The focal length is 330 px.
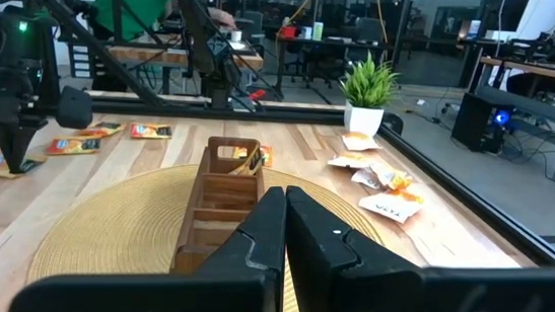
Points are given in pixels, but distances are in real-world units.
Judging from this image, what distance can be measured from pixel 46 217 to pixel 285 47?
3554 millimetres

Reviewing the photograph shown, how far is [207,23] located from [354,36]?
3.48 m

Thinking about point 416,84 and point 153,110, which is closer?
point 153,110

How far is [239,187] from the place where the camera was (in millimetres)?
377

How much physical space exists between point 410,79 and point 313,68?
1.33 metres

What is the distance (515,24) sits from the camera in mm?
3464

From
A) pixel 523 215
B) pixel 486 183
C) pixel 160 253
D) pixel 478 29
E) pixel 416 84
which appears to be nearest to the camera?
pixel 160 253

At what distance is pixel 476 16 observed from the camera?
12.897ft

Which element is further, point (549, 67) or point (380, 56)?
point (380, 56)

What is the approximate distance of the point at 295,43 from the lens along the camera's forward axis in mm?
3510

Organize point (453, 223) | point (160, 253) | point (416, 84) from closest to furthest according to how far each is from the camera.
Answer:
point (160, 253) → point (453, 223) → point (416, 84)

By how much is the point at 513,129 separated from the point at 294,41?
2244 mm

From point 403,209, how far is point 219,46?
463 millimetres

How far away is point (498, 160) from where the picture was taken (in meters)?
2.91

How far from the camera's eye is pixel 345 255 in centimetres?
6.4

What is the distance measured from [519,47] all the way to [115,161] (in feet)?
12.69

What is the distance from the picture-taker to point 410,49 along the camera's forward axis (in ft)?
13.67

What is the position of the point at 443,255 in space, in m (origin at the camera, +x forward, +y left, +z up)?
(0.364, -0.178, -0.107)

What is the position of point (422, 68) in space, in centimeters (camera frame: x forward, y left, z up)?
(421.8, -181.8, 110.7)

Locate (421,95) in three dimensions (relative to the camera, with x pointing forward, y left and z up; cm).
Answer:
(434.1, -185.4, 78.3)

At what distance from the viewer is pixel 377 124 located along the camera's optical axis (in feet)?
2.27

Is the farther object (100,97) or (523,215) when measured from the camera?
(523,215)

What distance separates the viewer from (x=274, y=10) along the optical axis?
11.660ft
